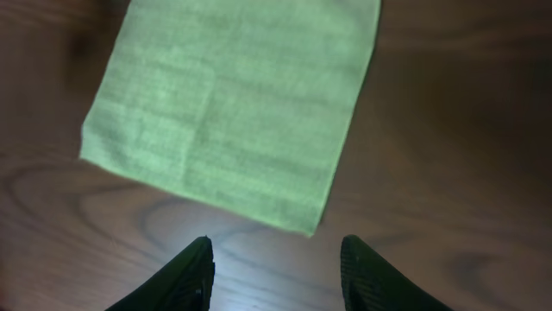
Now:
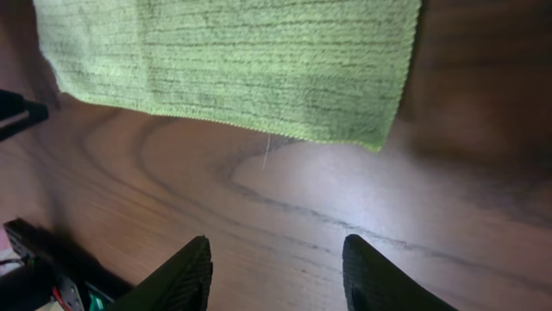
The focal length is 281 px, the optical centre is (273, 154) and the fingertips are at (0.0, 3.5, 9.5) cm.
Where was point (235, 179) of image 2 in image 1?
[223, 244]
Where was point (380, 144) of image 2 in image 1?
[312, 233]
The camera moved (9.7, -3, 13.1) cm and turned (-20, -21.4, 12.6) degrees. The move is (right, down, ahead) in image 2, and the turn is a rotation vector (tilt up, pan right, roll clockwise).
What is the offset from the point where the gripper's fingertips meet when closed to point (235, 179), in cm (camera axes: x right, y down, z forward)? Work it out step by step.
In image 1: (223, 244)
Lens distortion: small
With the camera's turn undone = (223, 244) rotated by (20, 21.4, -12.6) degrees = (339, 140)
Parallax in x = 339 − 235 = 104 px
Pixels from centre = 339 − 273 = 66 px
Depth = (focal length × move right − pixels from centre × move ahead) ÷ parallax = (281 × 9.7 − 66 × 13.1) ÷ 104 = (2725.7 − 864.6) ÷ 104 = 1861.1 ÷ 104 = 17.9 cm
Right of the camera = (x − centre x) × depth ÷ focal length = (235 − 273) × 17.9 ÷ 281 = -2.4 cm
Down from the camera = (y − centre y) × depth ÷ focal length = (179 − 154) × 17.9 ÷ 281 = 1.6 cm
From the fingertips = (right, down, depth) − fingertips = (-2.4, 1.6, 17.9) − (0.0, 3.5, 9.5) = (-2.4, -1.9, 8.4) cm
Between the fingers? no
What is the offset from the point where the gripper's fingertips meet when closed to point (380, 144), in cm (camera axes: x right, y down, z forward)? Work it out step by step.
In image 1: (312, 233)
Lens distortion: small
With the camera's turn undone = (312, 233) rotated by (20, 21.4, -12.6) degrees = (435, 112)
Parallax in x = 435 − 380 = 55 px
Pixels from centre = 435 − 273 = 162 px
Depth = (focal length × move right − pixels from centre × move ahead) ÷ parallax = (281 × 9.7 − 162 × 13.1) ÷ 55 = (2725.7 − 2122.2) ÷ 55 = 603.5 ÷ 55 = 11.0 cm
Right of the camera = (x − centre x) × depth ÷ focal length = (380 − 273) × 11.0 ÷ 281 = 4.2 cm
Down from the camera = (y − centre y) × depth ÷ focal length = (144 − 154) × 11.0 ÷ 281 = -0.4 cm
From the fingertips = (right, down, depth) − fingertips = (4.2, -0.4, 11.0) − (0.0, 3.5, 9.5) = (4.2, -3.9, 1.5) cm
Between the fingers? no
